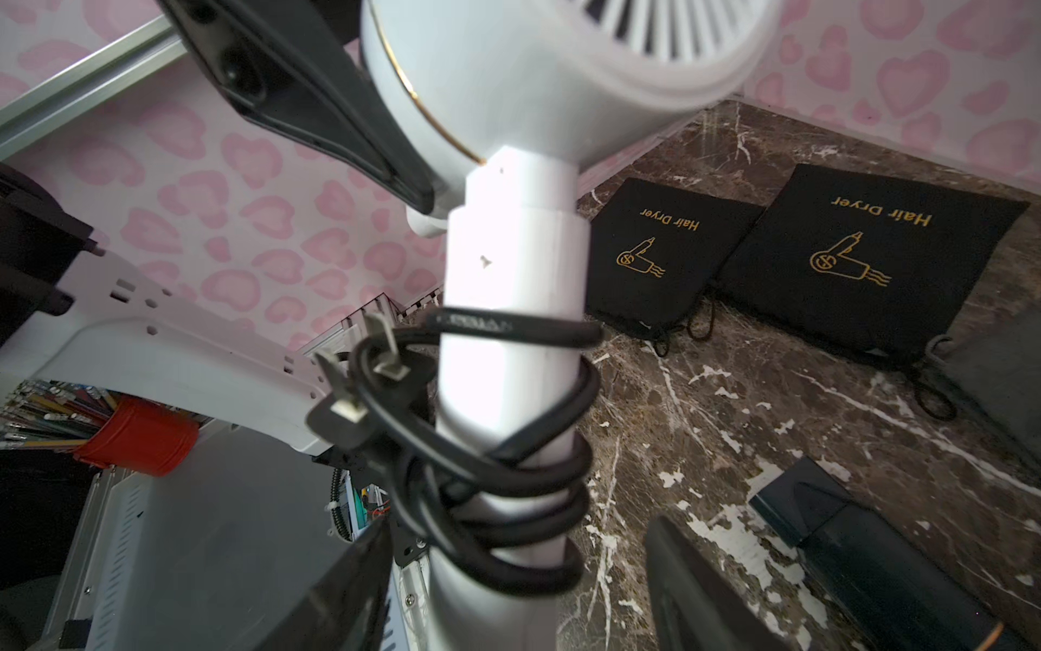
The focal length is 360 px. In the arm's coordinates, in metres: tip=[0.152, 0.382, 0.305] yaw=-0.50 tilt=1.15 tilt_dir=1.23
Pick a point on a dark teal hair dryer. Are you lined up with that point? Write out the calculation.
Dark teal hair dryer: pixel (879, 568)
Spot straight below the gripper: (630, 601)
Gap right in the image ≈ 0.168 m
Gap up in the image ≈ 0.014 m
Image right, in the arm's axes = (cos(yaw), sin(yaw)) = (cos(-0.50), sin(-0.50)) = (0.878, -0.479)
Image up, in the arm's axes = (-sin(yaw), cos(yaw)) = (0.479, 0.878)
Move = gap right · image right + gap up · image up = 0.168 · (0.878, -0.479) + 0.014 · (0.479, 0.878) = (0.154, -0.068) m
New position = tip + move = (0.152, 0.382) + (0.154, -0.068) = (0.306, 0.314) m
Distance to move = √(0.154² + (-0.068)²) = 0.168 m
Lined up (within 0.02 m)? 0.168 ≥ 0.02, so no
